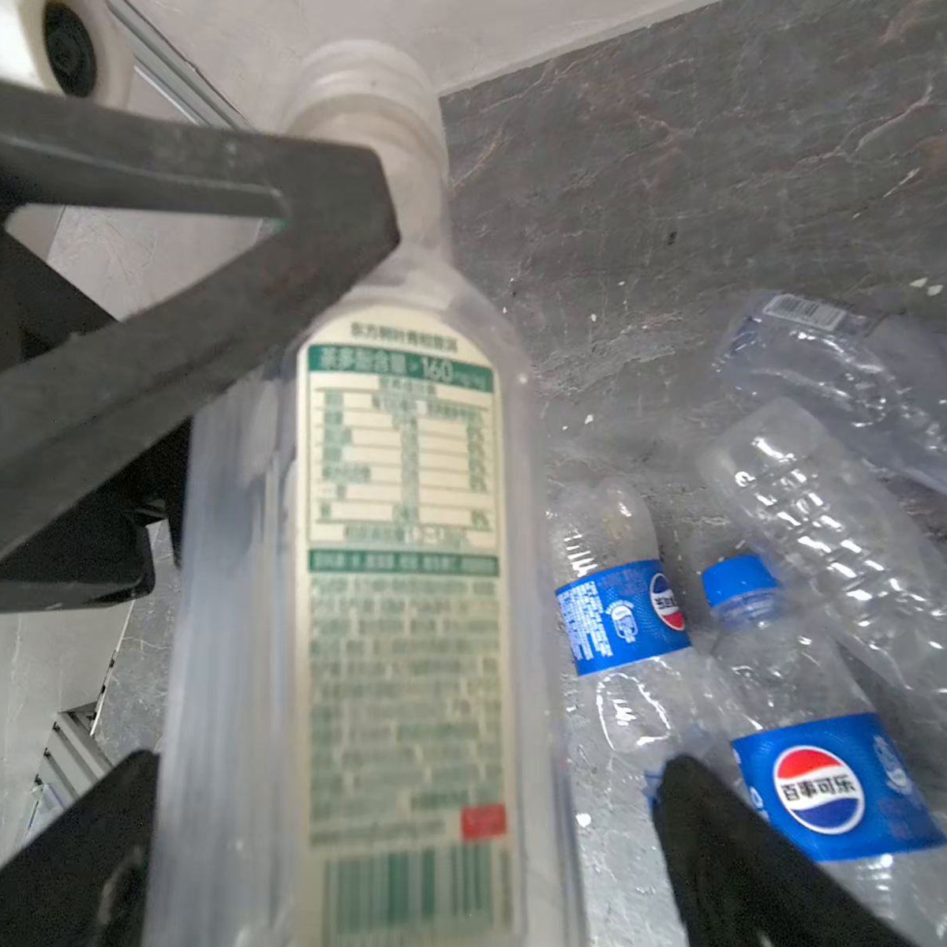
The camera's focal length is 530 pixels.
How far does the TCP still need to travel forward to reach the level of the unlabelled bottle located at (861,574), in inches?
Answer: Close to 4.1 inches.
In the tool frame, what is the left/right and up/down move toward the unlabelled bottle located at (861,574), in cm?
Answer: It's 17.8 centimetres to the right and 3.9 centimetres down.
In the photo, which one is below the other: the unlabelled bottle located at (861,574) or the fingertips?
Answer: The fingertips appear below the unlabelled bottle located at (861,574) in the photo.
